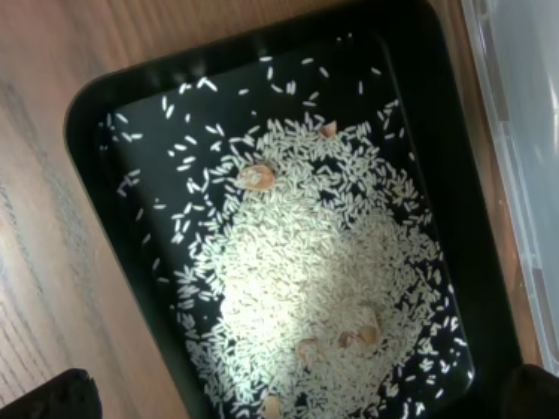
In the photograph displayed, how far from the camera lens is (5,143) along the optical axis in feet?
0.76

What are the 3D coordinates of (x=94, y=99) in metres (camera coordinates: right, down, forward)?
(-0.080, -0.048, 0.215)

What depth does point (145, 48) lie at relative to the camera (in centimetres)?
24.5

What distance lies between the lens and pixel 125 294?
0.26m

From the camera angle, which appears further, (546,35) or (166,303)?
(546,35)

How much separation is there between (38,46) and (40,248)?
0.10m

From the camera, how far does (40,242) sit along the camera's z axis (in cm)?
24.2

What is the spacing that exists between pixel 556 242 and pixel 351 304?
6.34 inches

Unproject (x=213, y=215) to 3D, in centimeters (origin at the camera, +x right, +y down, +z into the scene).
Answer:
(-3.5, 0.3, 26.1)

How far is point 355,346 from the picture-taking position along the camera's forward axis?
294 millimetres

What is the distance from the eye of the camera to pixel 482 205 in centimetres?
27.1

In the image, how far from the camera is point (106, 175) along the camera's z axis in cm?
24.1

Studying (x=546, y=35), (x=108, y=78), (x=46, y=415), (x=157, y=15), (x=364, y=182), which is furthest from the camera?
(x=546, y=35)

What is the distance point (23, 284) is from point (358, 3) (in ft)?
0.71

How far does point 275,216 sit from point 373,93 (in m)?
0.09

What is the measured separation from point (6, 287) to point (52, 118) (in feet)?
0.28

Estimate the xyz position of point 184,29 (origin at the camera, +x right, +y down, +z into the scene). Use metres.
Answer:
(-0.048, -0.091, 0.249)

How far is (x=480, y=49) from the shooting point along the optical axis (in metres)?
0.30

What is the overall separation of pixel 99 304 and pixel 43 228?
47 millimetres

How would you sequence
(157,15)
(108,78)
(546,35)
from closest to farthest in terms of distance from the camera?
(108,78) → (157,15) → (546,35)

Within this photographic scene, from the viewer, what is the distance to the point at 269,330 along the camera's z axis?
0.28m

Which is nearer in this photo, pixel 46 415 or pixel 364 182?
pixel 46 415
